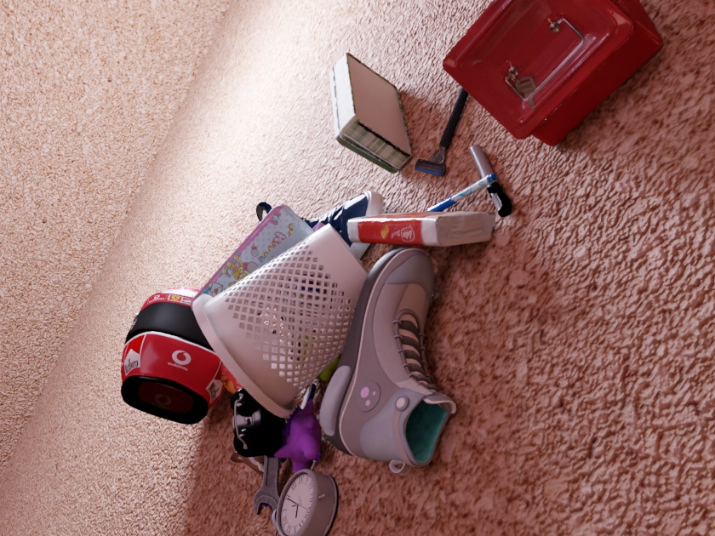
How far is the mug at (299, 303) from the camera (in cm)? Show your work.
Edges: (299, 268), (299, 352)
Physical size across the view ~ 12.8 cm
Apparent size = 352 - 268 = 84 px
Focal length ~ 780 px
Depth = focal length * physical size / apparent size = 780 * 12.8 / 84 = 118.9 cm
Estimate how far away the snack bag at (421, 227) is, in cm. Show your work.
Edges: (347, 228), (493, 228)
Physical size across the view ~ 18.1 cm
Apparent size = 493 - 347 = 146 px
Depth = focal length * physical size / apparent size = 780 * 18.1 / 146 = 96.7 cm
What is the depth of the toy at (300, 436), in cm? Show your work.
Edges: (314, 409), (292, 468)
Physical size across the view ~ 8.4 cm
Apparent size = sqrt((314 - 292)**2 + (468 - 409)**2) = 63 px
Depth = focal length * physical size / apparent size = 780 * 8.4 / 63 = 104.0 cm
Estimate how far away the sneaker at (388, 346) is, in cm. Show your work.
Edges: (423, 250), (349, 454)
Physical size across the view ~ 24.1 cm
Apparent size = sqrt((423 - 349)**2 + (454 - 250)**2) = 217 px
Depth = focal length * physical size / apparent size = 780 * 24.1 / 217 = 86.6 cm
